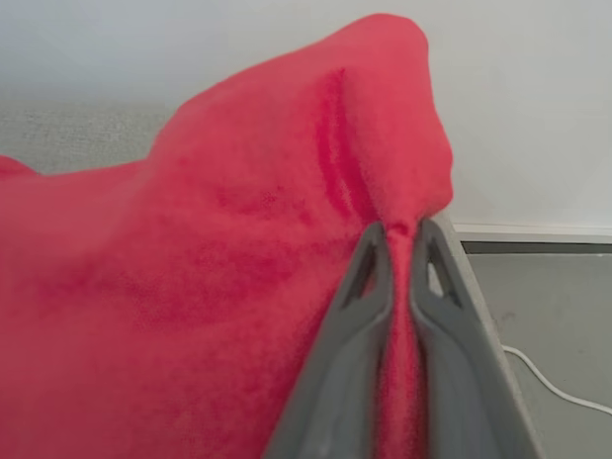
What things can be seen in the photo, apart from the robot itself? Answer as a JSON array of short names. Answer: ["red cloth", "white cable", "white wall", "grey floor"]
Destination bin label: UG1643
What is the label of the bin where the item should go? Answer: UG1643
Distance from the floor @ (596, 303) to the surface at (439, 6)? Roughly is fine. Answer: 603 mm.
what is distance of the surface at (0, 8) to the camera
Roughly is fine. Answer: 364 mm.
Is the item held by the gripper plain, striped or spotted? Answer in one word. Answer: Plain
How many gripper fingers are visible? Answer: Two fingers
